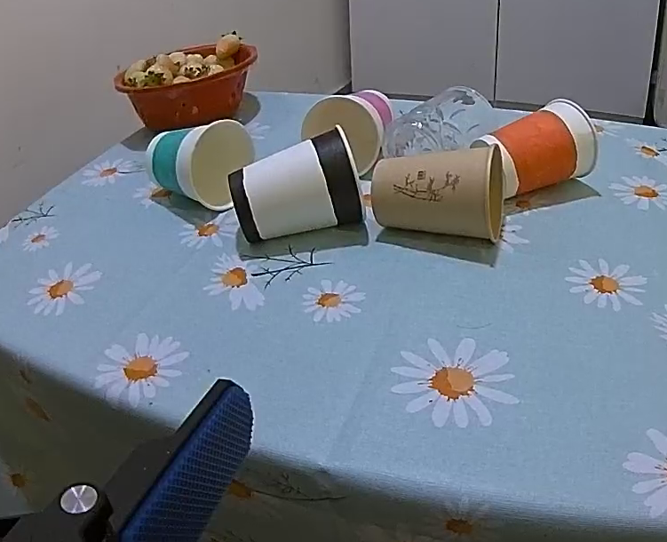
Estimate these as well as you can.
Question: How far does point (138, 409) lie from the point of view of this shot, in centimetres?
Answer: 29.4 cm

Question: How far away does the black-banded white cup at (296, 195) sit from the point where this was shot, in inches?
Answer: 15.3 in

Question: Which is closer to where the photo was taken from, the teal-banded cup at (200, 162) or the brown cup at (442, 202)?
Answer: the brown cup

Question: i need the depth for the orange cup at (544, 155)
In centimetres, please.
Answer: 40.5 cm

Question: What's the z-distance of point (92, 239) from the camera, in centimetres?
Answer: 45.4 cm

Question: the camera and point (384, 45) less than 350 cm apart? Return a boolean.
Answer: true

